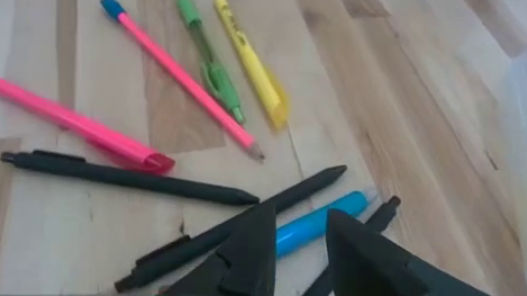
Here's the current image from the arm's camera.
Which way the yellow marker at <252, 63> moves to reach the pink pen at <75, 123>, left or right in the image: left.
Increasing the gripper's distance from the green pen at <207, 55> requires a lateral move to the right.
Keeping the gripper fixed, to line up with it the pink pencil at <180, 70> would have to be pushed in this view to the right.
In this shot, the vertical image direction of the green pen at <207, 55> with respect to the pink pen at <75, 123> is up.
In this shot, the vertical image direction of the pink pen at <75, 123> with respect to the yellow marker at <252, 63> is down.
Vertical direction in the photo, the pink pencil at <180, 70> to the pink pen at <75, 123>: down.
